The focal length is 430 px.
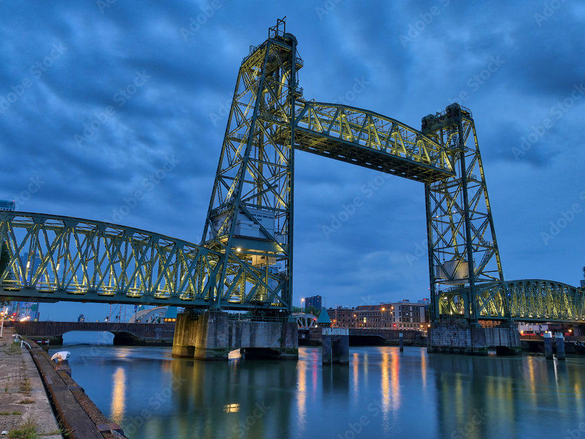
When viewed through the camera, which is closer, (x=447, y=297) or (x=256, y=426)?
(x=256, y=426)

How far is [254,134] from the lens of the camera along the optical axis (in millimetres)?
41443

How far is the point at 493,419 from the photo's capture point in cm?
1572

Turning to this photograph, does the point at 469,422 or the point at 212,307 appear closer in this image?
the point at 469,422

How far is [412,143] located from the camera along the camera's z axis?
52.5 m

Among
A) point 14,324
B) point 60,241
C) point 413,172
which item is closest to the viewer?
point 60,241

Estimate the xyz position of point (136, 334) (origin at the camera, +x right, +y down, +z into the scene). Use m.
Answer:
(-27.29, 20.12, 74.82)

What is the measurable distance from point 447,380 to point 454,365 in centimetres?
1248

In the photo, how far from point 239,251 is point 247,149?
9.10 metres

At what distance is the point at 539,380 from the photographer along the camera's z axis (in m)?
28.8

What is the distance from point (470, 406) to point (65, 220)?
2950 centimetres

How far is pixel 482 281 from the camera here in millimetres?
56731

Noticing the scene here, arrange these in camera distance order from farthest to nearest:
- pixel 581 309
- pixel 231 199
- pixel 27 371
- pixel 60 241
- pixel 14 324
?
pixel 581 309 → pixel 14 324 → pixel 231 199 → pixel 60 241 → pixel 27 371

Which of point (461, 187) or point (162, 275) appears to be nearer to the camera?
point (162, 275)

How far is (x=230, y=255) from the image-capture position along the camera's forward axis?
121 feet

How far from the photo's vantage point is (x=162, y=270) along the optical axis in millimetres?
36200

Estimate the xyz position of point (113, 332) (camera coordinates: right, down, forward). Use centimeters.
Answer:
(-3109, 1951, 7419)

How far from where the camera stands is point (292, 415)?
621 inches

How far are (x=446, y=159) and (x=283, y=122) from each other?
85.9 ft

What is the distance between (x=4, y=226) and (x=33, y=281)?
4470 mm

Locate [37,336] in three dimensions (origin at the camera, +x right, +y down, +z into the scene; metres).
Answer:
(-38.51, 17.64, 64.26)

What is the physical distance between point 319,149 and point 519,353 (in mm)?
41709

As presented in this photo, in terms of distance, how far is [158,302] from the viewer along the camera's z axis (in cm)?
3458
